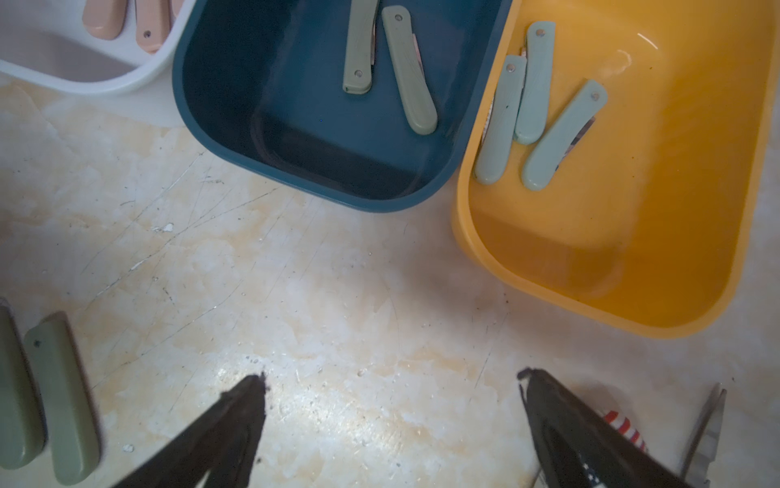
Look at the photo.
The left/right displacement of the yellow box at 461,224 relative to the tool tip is 3.7 cm right.
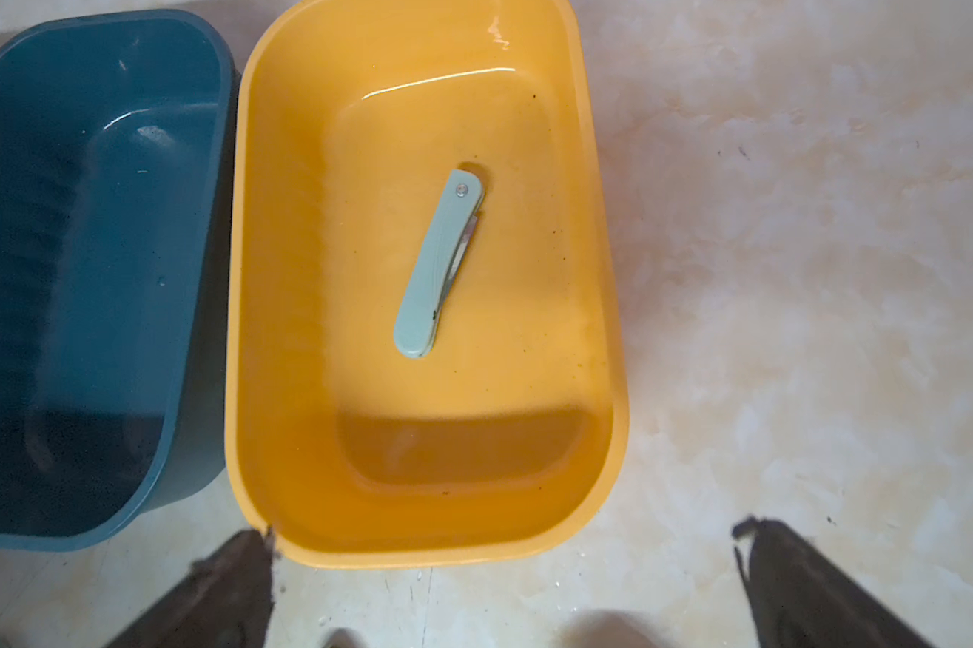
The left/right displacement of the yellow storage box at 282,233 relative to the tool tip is 11.5 cm left.
